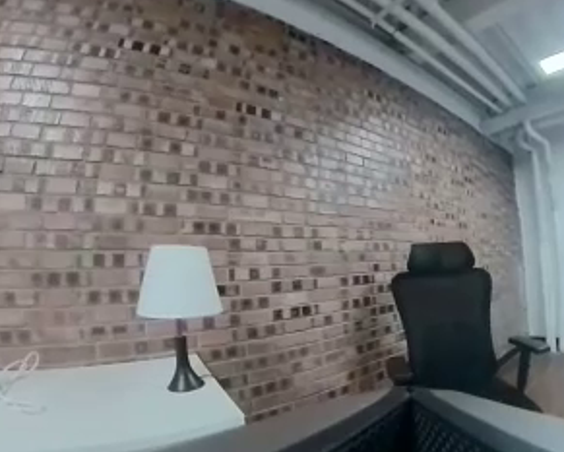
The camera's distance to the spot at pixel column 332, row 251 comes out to 1.5 meters.
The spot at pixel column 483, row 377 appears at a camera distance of 1.1 meters.
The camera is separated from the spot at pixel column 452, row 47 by 1.7 meters.
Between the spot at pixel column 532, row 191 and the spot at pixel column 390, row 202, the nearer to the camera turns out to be the spot at pixel column 390, row 202.
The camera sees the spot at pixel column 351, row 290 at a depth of 1.5 meters.
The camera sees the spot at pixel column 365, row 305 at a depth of 1.5 meters.
